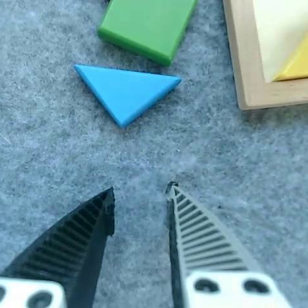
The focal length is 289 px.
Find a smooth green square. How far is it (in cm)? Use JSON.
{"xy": [146, 22], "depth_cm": 12.2}
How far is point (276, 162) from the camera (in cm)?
12.8
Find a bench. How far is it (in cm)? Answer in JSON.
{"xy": [2, 140], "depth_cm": 12.8}
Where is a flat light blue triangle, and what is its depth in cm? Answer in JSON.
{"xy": [126, 89], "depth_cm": 12.2}
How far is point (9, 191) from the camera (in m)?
0.126
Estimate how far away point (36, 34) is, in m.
0.131
